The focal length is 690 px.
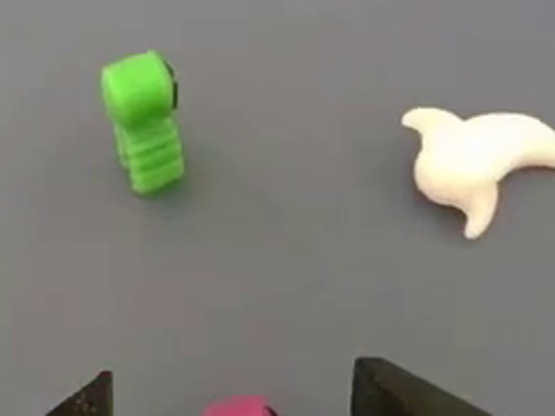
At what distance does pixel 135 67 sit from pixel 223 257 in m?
0.042

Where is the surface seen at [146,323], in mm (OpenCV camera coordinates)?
(-26, 22, 131)

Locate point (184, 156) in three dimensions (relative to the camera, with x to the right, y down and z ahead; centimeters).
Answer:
(-2.0, -1.1, 14.7)

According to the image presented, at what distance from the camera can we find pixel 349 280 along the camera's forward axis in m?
0.137

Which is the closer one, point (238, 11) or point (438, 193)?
point (438, 193)

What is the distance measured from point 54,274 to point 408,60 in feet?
0.289

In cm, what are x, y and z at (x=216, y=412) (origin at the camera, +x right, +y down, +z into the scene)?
(-0.9, 2.9, 9.5)

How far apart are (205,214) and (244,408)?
55 mm

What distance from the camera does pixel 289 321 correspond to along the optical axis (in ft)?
0.437

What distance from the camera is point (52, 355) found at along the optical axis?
0.419 feet

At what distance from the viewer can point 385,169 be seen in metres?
0.148

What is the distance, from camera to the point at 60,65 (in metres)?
0.155

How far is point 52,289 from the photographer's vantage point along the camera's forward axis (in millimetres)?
133

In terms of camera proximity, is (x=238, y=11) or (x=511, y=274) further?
(x=238, y=11)

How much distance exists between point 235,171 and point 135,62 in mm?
37

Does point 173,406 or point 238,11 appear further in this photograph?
point 238,11

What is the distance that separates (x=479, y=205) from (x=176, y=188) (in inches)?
2.31

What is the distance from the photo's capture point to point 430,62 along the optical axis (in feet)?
0.520

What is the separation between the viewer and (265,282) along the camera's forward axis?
0.136 m

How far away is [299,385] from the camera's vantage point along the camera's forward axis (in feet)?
0.421

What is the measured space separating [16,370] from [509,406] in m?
0.091
